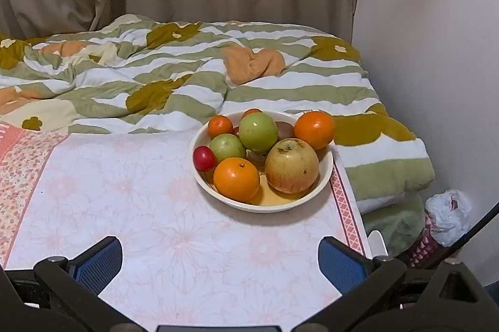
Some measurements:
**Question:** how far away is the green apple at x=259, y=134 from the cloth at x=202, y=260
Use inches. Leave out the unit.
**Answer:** 6.9

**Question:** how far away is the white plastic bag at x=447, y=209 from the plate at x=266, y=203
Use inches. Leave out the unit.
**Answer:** 24.4

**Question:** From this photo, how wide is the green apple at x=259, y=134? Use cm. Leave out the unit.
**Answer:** 5.1

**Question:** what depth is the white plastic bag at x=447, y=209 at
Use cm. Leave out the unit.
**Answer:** 68.2

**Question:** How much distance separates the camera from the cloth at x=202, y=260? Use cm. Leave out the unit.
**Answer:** 36.0

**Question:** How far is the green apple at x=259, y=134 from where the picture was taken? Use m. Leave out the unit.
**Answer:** 0.409

